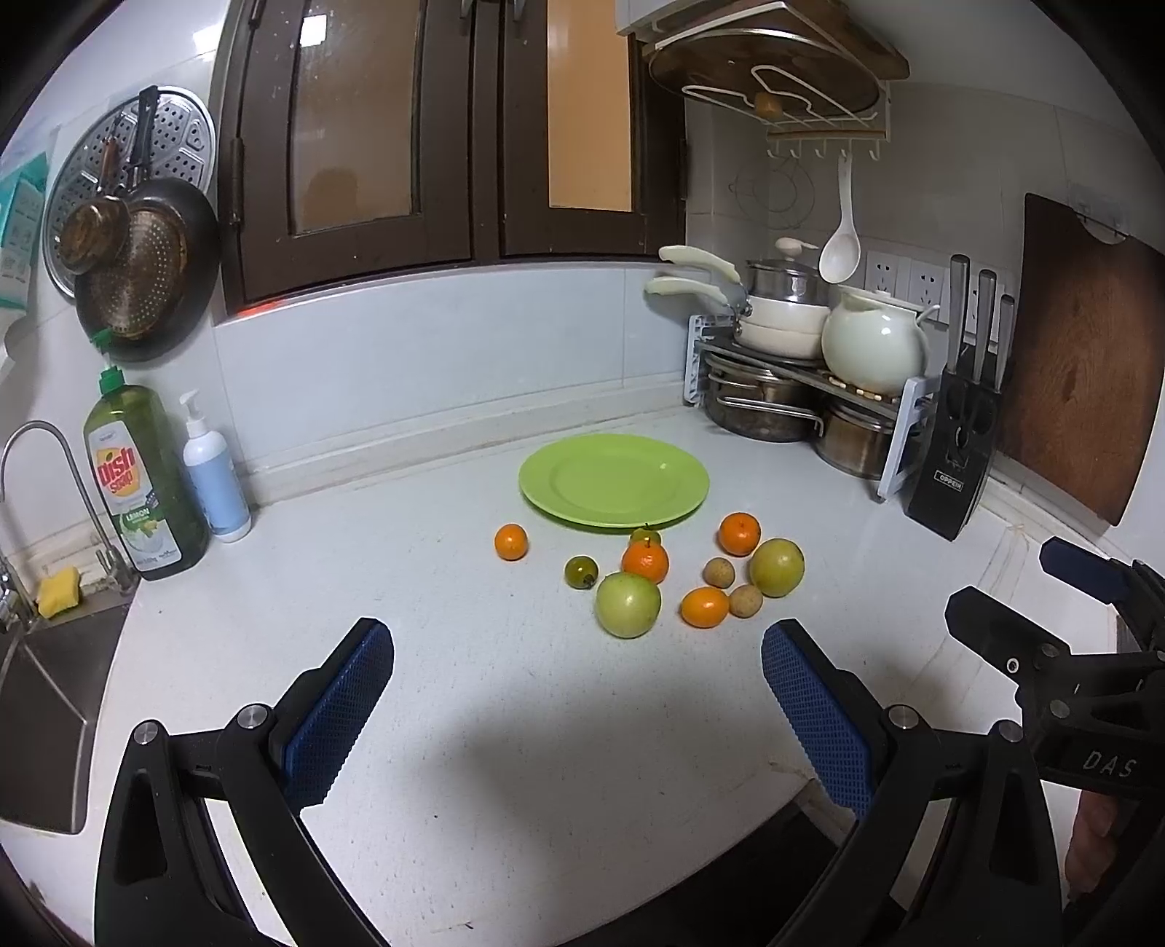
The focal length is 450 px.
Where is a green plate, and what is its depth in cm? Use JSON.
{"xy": [612, 481], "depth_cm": 53.4}
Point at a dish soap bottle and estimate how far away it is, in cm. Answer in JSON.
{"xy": [204, 455], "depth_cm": 36.7}
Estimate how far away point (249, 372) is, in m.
0.432
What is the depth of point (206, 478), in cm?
37.6
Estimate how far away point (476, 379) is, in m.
0.598
